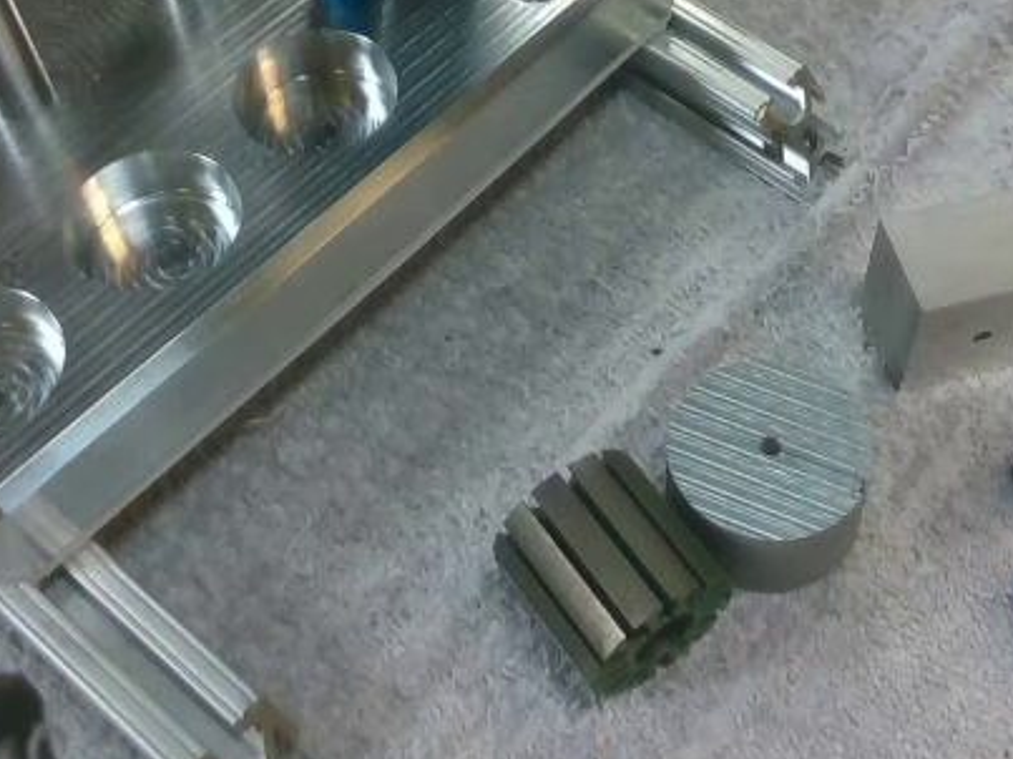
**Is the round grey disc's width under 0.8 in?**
No.

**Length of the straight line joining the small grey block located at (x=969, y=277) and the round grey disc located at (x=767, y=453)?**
2.6 in.

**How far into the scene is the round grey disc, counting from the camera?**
13.7 in.

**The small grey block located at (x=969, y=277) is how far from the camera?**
14.4 in.

